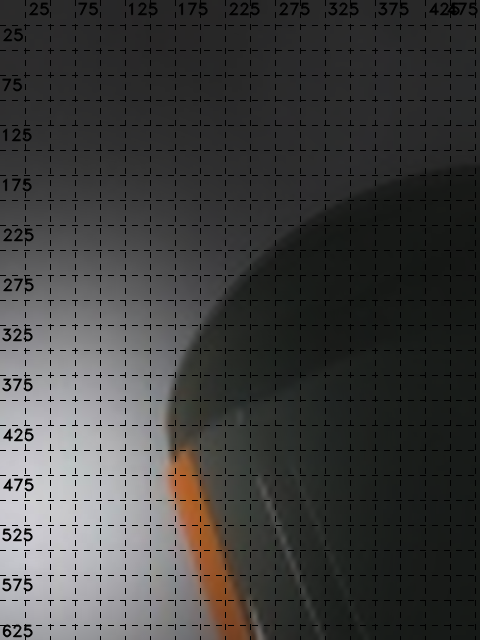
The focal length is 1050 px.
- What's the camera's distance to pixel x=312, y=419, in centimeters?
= 22.7
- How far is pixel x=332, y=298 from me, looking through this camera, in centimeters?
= 21.1
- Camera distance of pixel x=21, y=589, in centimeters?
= 31.7
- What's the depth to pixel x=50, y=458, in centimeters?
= 31.4
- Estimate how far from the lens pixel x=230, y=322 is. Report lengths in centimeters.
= 22.5
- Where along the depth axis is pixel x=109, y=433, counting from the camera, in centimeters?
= 29.2
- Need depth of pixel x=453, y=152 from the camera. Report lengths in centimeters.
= 21.4
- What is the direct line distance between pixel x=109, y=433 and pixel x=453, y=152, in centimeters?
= 13.0
